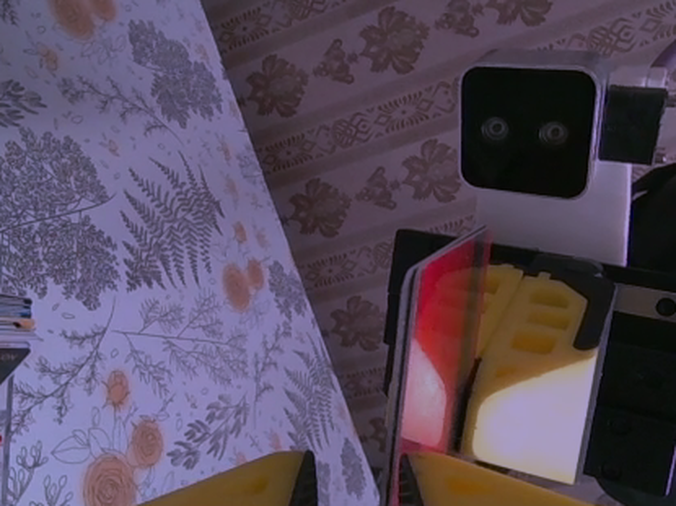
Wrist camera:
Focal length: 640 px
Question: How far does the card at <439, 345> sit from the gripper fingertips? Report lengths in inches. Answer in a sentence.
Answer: From the fingertips, the distance to the card at <439, 345> comes to 1.1 inches.

